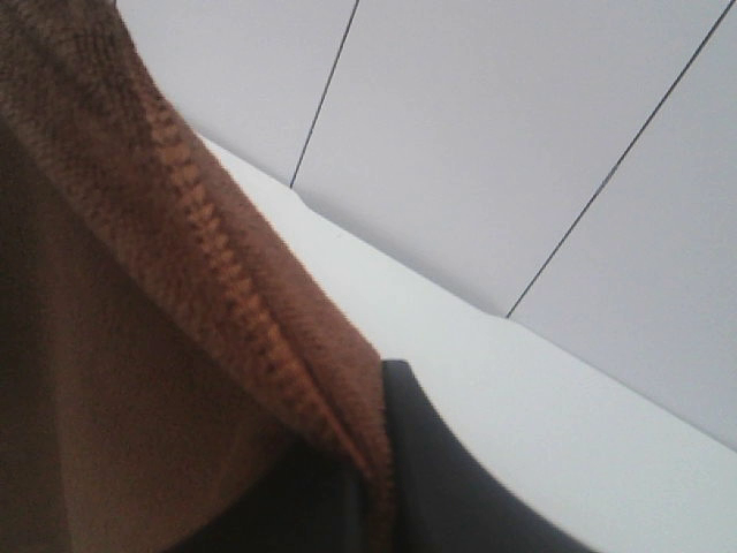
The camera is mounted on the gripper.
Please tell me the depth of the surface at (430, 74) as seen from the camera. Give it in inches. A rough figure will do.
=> I'd estimate 24 inches.
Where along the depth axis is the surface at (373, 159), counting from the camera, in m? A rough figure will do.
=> Close to 0.68 metres.
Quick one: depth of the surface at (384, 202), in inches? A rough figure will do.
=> Looks like 28 inches.
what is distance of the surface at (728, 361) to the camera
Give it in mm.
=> 645 millimetres from the camera.
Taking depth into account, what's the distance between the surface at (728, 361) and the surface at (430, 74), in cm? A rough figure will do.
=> It comes to 46 centimetres.
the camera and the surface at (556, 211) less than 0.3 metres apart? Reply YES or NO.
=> NO.
